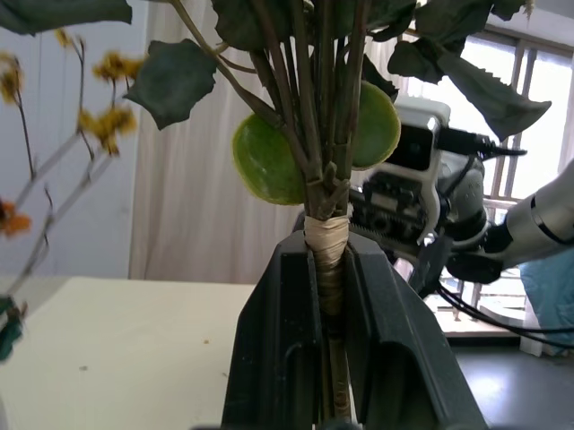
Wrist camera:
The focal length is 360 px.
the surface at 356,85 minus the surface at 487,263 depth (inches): -11.4
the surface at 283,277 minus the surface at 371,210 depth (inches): -6.9
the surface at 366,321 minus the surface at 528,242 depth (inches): -10.8
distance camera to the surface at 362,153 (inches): 3.3
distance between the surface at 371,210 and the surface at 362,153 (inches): 6.7
